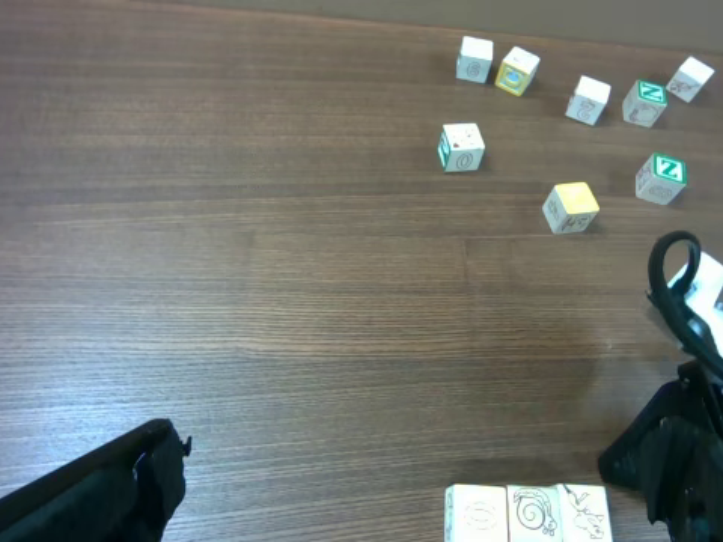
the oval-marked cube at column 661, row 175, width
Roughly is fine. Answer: My estimate is 0.04 metres.
